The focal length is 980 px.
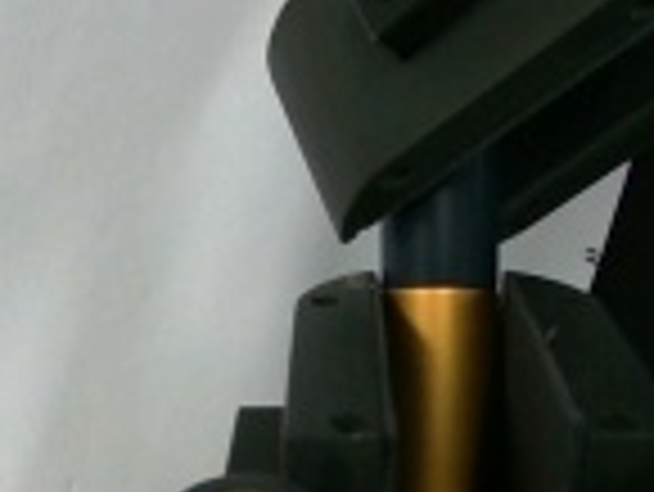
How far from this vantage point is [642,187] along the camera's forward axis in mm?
265

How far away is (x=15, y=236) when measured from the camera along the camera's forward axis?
158 mm

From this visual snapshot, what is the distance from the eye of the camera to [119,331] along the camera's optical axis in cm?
16.2

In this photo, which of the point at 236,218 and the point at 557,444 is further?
the point at 236,218

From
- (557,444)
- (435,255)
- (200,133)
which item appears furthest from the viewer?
(200,133)

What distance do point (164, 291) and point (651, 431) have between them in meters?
0.111

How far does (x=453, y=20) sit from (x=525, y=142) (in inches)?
0.90

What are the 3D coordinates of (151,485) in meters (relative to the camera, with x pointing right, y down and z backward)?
(-0.029, 0.039, -0.161)

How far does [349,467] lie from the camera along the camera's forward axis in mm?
67

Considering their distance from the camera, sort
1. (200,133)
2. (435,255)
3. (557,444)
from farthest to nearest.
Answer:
(200,133) > (435,255) > (557,444)

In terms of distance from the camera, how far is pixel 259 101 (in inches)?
6.79

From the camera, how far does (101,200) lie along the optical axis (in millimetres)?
163

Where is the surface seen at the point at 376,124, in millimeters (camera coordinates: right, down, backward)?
(5, -12, -96)

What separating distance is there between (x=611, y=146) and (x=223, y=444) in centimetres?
8.8

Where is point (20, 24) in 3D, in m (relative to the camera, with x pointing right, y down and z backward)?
(-0.049, -0.036, -0.162)

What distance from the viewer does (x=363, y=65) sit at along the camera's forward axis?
96mm

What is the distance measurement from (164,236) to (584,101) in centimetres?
8.2

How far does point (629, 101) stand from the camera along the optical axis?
0.104 meters

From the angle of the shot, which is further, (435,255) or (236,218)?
(236,218)

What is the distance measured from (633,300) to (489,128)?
0.186m

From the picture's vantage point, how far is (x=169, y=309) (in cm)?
16.4
